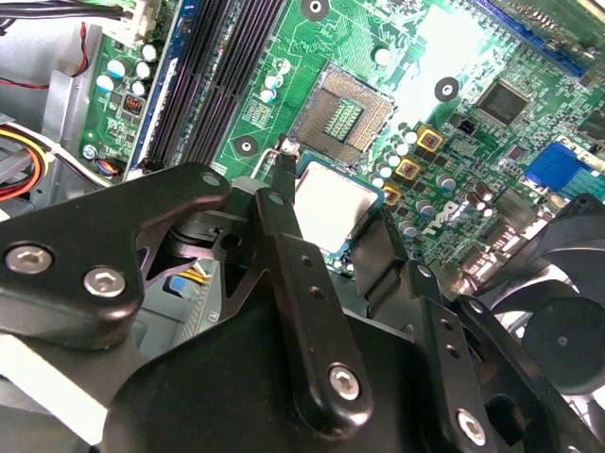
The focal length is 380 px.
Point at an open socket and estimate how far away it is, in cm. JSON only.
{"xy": [345, 117], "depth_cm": 19.0}
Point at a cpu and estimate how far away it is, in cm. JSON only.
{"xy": [336, 200], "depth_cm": 14.7}
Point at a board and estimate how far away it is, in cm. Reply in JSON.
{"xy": [473, 57], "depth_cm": 17.6}
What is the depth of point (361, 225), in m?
0.154
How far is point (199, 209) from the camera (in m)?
0.099
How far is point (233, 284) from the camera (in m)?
0.109
